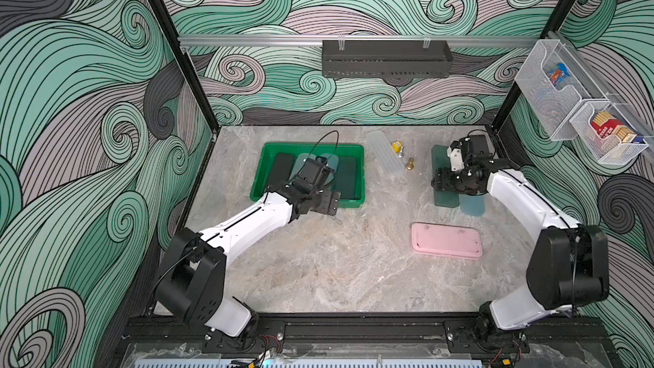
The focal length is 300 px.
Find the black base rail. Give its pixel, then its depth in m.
(547, 334), 0.765 m
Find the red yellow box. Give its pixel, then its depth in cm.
(605, 124), 67.4 cm
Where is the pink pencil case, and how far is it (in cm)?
(428, 239), 89.7 cm
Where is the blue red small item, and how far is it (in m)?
(561, 72), 0.844 m
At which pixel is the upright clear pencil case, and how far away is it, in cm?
(384, 150), 113.6 cm
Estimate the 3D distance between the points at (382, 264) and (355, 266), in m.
0.079
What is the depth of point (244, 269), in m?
0.864
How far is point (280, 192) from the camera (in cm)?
61.7
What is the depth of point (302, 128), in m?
1.233
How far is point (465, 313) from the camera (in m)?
0.801
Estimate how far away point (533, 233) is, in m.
0.508
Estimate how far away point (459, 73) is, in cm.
107.7
